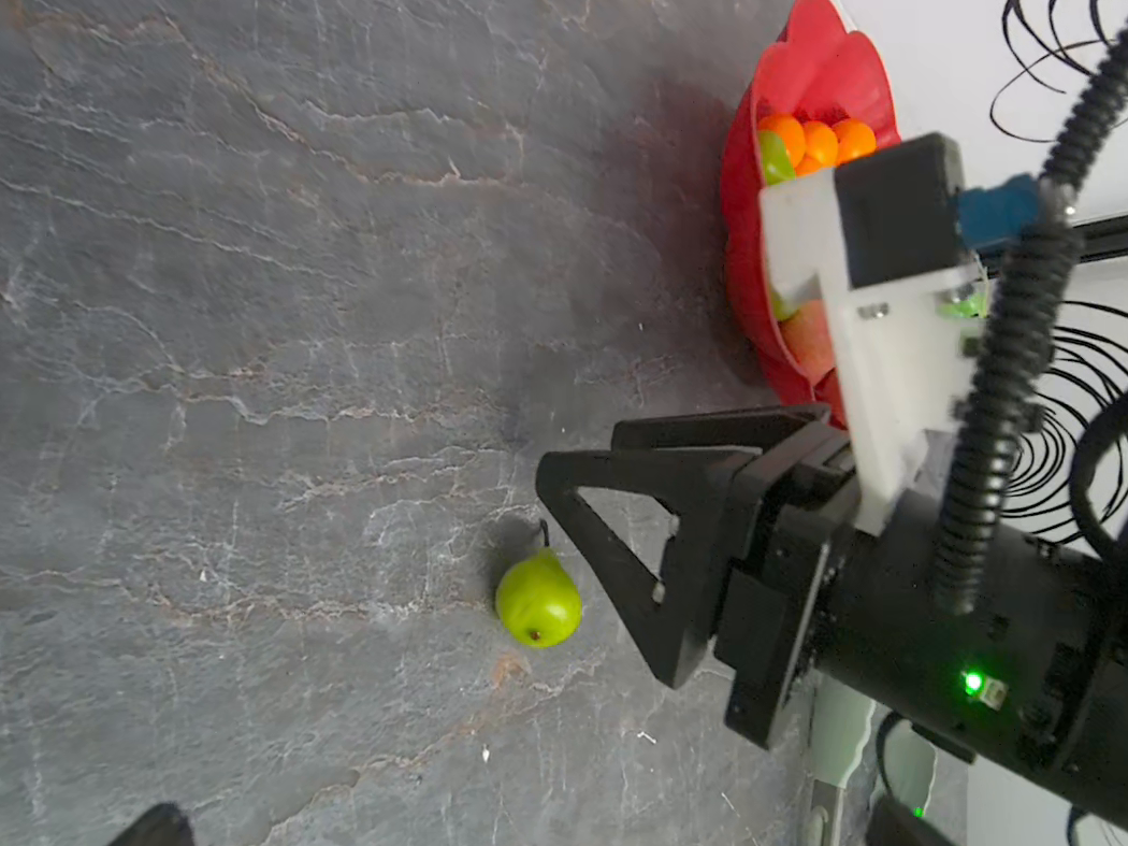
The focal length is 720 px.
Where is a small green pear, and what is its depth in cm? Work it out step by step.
Location: (537, 602)
Opposite edges: (494, 610), (568, 573)
Span in the image = √((568 − 494)² + (610 − 573)²) = 83 px
True span ≈ 3.0 cm
Distance from the camera = focal length × true span / span in the image = 720 × 3.0 / 83 = 26.0 cm
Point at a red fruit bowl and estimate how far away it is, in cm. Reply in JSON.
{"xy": [815, 58], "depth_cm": 43.0}
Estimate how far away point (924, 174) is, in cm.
17.5
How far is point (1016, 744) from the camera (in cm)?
17.6
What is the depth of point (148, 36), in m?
0.196
